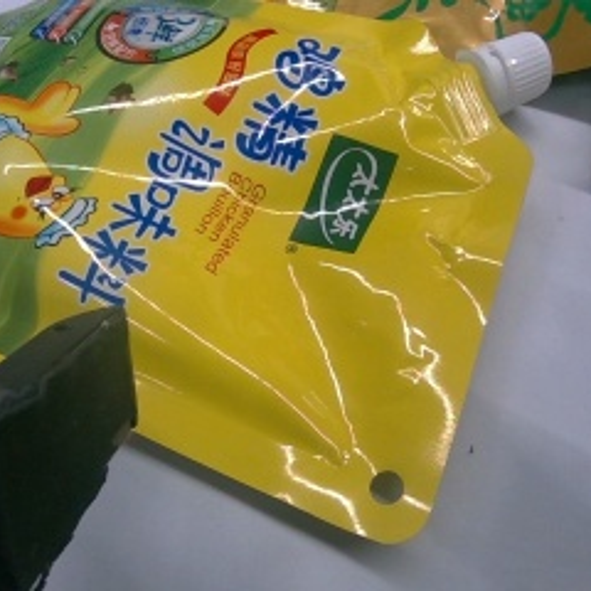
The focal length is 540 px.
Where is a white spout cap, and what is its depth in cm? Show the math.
Pixel: (508, 60)
Edge pixels: (495, 40), (527, 99)
Apparent size = sqrt((527 - 495)**2 + (99 - 40)**2) = 67 px
Real size ~ 2.0 cm
Distance from the camera = focal length * real size / apparent size = 540 * 2.0 / 67 = 16.1 cm
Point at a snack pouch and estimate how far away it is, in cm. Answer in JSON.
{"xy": [235, 166], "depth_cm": 14.8}
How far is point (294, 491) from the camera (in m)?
0.111
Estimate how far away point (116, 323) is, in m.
0.082
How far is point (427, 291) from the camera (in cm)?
13.0
